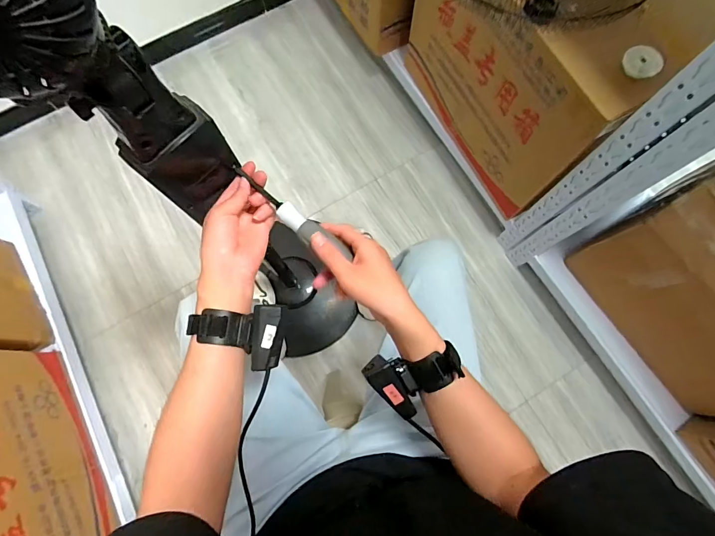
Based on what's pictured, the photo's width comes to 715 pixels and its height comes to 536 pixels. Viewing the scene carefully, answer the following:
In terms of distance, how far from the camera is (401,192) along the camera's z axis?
4.185ft

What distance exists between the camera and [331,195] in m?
1.280

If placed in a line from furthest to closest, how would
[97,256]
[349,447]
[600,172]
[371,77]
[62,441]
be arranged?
[371,77], [97,256], [62,441], [600,172], [349,447]

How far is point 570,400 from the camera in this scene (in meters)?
1.073

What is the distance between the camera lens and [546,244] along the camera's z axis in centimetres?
100.9

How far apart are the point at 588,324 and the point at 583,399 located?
0.738 feet

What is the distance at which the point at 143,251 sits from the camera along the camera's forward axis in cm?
124.2

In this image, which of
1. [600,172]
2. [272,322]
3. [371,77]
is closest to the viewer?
[272,322]

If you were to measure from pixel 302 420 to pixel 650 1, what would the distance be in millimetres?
946

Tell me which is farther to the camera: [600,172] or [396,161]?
[396,161]

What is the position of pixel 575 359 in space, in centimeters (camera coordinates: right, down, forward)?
(62.4, 26.3, 109.7)

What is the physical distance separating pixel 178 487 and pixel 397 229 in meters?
0.987

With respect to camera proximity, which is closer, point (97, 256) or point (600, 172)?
point (600, 172)

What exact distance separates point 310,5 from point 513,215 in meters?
1.146

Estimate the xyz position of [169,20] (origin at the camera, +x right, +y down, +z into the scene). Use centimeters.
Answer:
(-61.7, -81.6, 126.0)

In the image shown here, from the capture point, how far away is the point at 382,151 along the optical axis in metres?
1.336

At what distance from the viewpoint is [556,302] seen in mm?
1106

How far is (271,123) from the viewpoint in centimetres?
134.3

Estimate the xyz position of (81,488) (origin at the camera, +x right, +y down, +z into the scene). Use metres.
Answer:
(-0.599, 0.479, 0.832)

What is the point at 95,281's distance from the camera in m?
1.196

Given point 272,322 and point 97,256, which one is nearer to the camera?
point 272,322

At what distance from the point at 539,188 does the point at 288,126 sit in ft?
2.774

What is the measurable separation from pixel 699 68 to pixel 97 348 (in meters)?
1.486
